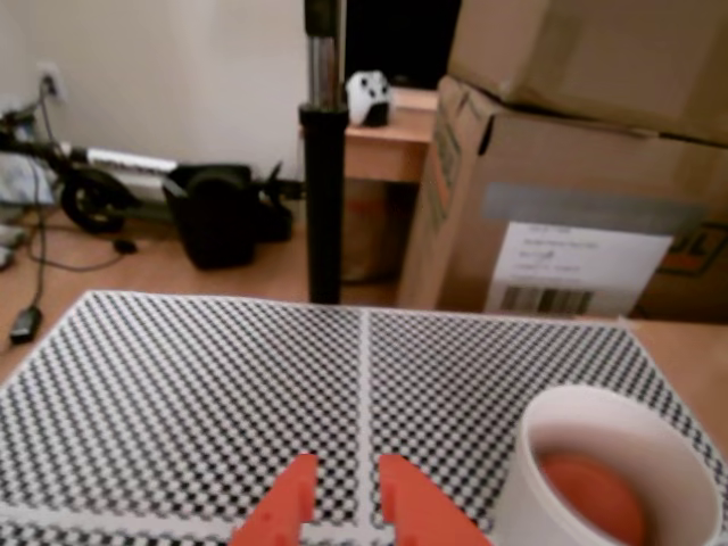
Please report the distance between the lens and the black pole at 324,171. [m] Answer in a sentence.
The camera is 0.313 metres from the black pole at 324,171.
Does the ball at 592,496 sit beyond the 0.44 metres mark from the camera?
No
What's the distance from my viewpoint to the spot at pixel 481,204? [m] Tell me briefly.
0.471 metres from the camera.
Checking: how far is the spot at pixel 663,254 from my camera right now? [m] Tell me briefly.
Depth: 0.513 metres.
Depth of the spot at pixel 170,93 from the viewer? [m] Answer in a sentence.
The camera is 0.994 metres from the spot at pixel 170,93.
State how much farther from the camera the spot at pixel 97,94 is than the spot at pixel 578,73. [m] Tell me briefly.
Something like 0.613 metres.
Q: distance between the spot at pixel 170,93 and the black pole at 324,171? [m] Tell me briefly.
Looks like 0.901 metres.
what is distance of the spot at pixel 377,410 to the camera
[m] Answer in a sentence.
I'd say 0.306 metres.
